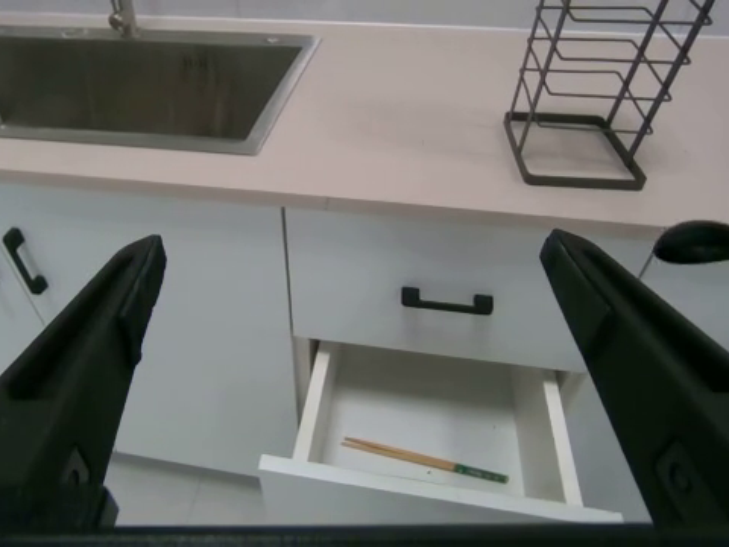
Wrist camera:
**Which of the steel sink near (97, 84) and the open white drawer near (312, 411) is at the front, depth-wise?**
The open white drawer.

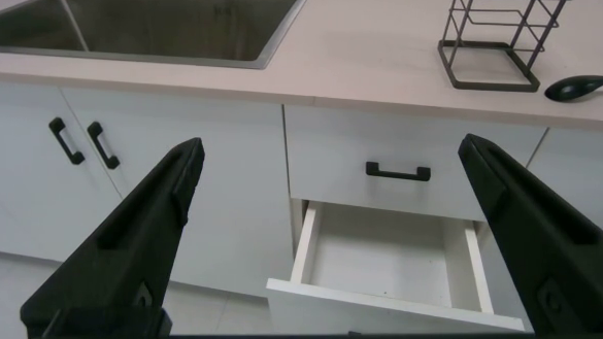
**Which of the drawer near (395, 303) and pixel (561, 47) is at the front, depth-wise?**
The drawer near (395, 303).

